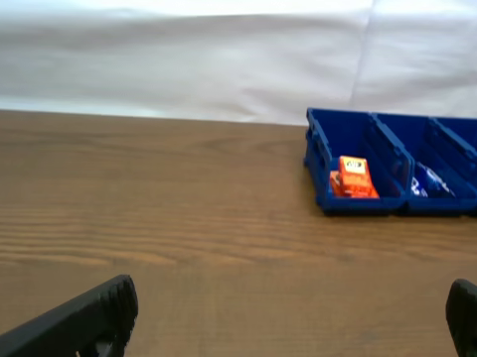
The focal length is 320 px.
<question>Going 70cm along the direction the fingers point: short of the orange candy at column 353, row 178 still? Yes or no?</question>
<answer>No.</answer>
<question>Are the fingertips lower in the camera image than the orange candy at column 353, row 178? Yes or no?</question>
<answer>Yes.</answer>
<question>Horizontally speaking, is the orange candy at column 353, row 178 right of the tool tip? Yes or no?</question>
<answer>Yes.</answer>
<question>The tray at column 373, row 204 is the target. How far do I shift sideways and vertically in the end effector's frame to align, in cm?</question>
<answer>It's 8.7cm right and 12.3cm down.</answer>
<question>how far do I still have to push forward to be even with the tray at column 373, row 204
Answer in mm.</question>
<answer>Still 263mm.</answer>
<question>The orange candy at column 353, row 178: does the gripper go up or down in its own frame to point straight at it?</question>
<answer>You'd move down.</answer>
